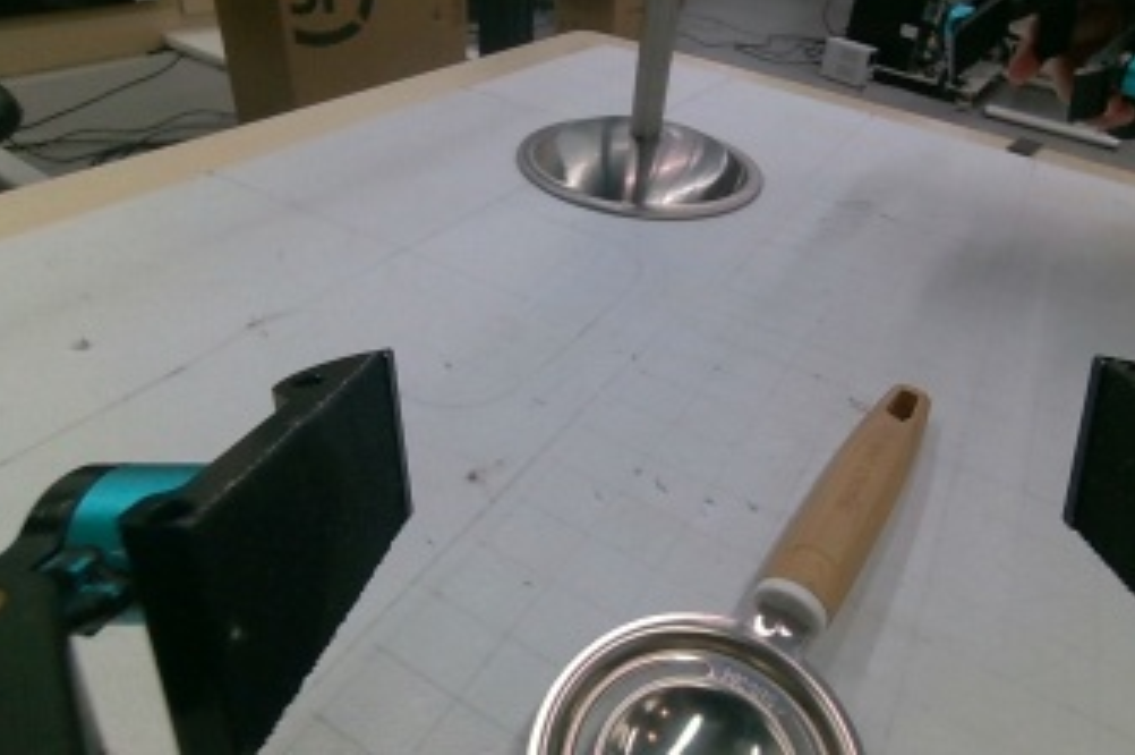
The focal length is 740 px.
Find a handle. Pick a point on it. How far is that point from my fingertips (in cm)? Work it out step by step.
Where the fingertips would meet: pixel (725, 396), depth ≈ 11.4 cm
Handle: pixel (824, 542), depth ≈ 20.3 cm
Forward = object depth - fingertip depth = 20.3 - 11.4 = 8.9 cm
Right of the fingertips ≈ 3.5 cm
Down from the fingertips ≈ 4.6 cm
Total distance = √(forward² + right² + down²) = √(8.9² + 3.5² + 4.6²) = 10.6 cm
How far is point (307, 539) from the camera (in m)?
0.072
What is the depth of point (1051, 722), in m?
0.189
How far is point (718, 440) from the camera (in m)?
0.261
